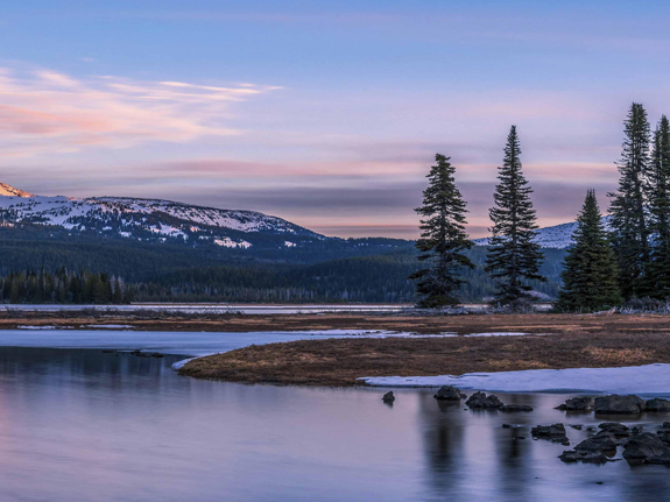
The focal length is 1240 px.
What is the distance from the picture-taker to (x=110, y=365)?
4945 cm

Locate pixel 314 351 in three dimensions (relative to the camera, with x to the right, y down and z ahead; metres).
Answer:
(-0.96, 3.82, 48.70)

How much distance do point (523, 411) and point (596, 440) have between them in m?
7.91

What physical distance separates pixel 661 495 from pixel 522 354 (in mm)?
27021

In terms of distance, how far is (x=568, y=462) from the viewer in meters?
23.5

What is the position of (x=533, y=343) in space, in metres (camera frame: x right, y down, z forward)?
(7.44, 3.59, 52.68)

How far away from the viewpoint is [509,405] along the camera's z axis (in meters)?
34.0

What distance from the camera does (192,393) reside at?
37022 mm

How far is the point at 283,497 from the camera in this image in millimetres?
19357

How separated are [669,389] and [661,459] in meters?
15.2

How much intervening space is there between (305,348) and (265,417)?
19.2 metres

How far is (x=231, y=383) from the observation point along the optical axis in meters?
40.7

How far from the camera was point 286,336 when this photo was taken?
71.3m

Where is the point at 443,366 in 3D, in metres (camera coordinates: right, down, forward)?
(3.42, 3.90, 44.62)

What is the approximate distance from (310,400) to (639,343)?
67.1 ft

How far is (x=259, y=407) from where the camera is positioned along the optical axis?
33229mm

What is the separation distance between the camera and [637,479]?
21822 millimetres
